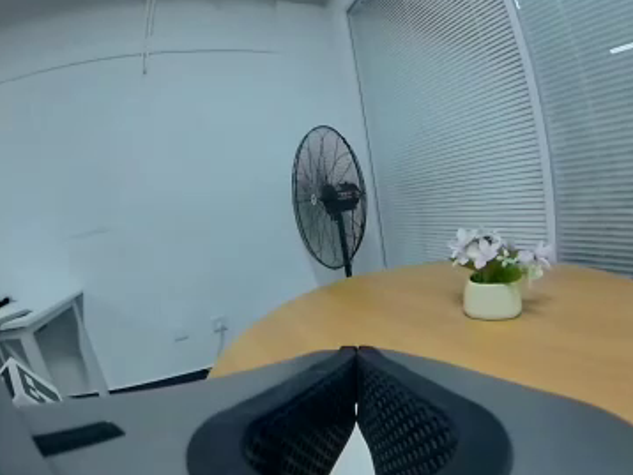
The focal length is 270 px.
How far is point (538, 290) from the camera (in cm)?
58.0
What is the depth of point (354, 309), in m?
0.66
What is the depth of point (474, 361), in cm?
38.2
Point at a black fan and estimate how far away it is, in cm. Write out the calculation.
Location: (329, 202)
Endpoints: (328, 128), (328, 267)
Span in the image = 267 - 128 = 139 px
Physical span ≈ 78.5 cm
Distance from the camera = focal length * physical span / span in the image = 270 * 78.5 / 139 = 152.5 cm
